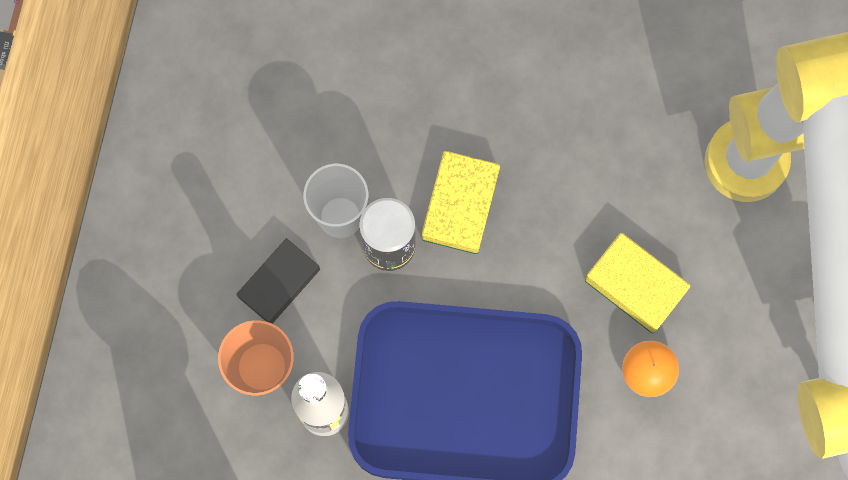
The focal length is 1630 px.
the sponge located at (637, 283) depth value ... 2.0 metres.
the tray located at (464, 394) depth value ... 2.0 metres.
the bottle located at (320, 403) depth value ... 1.8 metres.
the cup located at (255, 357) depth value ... 2.0 metres.
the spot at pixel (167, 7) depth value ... 2.1 metres.
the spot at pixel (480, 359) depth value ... 2.0 metres.
